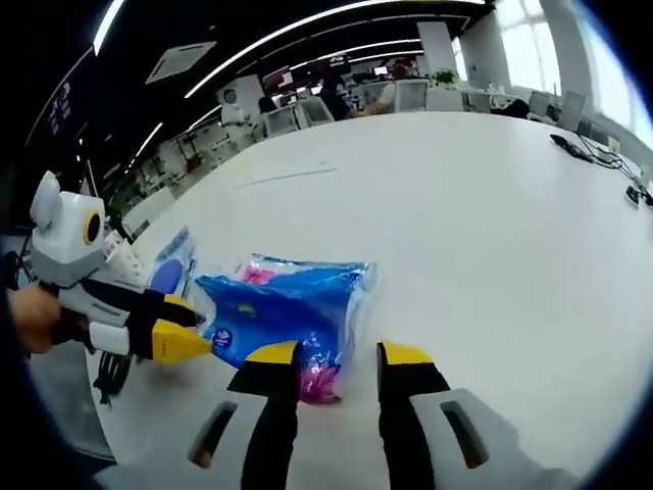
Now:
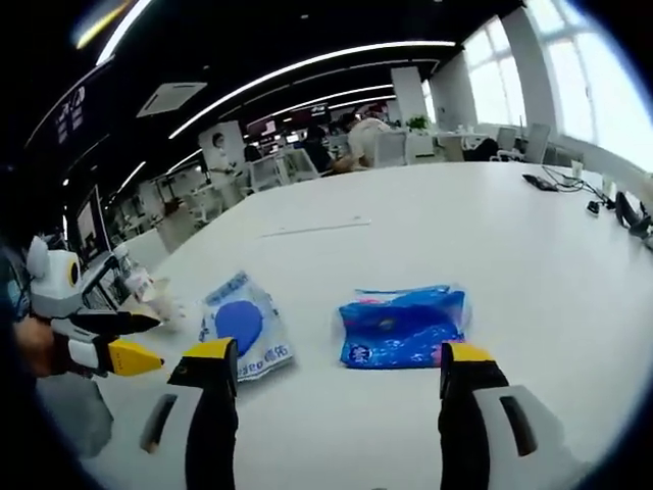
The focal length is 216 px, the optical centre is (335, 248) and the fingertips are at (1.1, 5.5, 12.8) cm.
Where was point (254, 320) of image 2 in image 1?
[171, 279]
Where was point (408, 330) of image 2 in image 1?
[271, 321]
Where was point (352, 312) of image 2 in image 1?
[208, 288]
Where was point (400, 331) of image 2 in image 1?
[263, 321]
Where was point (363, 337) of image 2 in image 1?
[228, 319]
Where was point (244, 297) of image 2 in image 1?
[179, 255]
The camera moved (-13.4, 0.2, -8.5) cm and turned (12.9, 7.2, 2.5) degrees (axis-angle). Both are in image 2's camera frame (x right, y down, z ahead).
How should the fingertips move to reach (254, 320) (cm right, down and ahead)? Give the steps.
In image 1: (171, 279)
Lens distortion: too large to triangulate
Depth ~ 26.9 cm
Right of the camera ~ -11.1 cm
Down from the camera ~ 9.7 cm
From the fingertips = (right, down, depth) - fingertips = (-11.1, 9.7, 26.9) - (1.1, 5.5, 12.8) = (-12.2, 4.2, 14.1) cm
Between the fingers? no
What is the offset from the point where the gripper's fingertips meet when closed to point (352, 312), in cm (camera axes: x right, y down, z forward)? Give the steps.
In image 1: (208, 288)
Lens distortion: too large to triangulate
Depth ~ 21.0 cm
Right of the camera ~ 1.7 cm
Down from the camera ~ 6.4 cm
From the fingertips = (right, down, depth) - fingertips = (1.7, 6.4, 21.0) - (1.1, 5.5, 12.8) = (0.6, 0.9, 8.2) cm
Between the fingers? no
